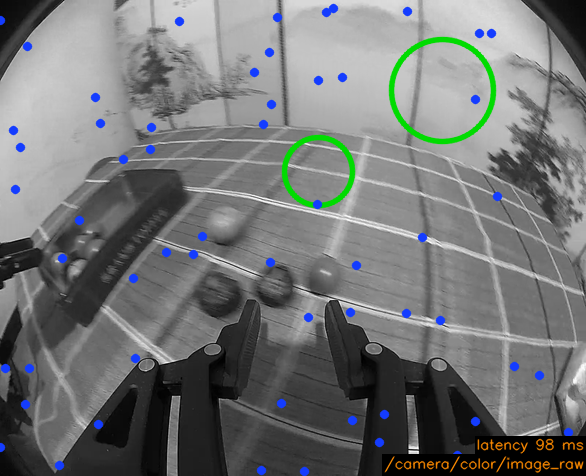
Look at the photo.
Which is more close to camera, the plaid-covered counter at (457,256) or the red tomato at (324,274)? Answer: the red tomato
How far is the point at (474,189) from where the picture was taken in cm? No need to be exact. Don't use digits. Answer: thirty-two centimetres
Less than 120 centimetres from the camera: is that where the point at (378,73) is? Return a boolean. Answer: true
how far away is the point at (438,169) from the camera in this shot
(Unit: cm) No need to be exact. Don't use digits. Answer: thirty-seven centimetres
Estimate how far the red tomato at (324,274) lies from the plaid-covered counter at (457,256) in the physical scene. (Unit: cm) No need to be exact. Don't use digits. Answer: seventeen centimetres
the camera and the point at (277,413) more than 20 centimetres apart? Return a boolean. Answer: false
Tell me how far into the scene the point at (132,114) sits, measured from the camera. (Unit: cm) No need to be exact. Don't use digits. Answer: one hundred twenty-five centimetres
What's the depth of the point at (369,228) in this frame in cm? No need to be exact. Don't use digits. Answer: twenty-five centimetres
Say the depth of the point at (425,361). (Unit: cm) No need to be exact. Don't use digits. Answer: fourteen centimetres
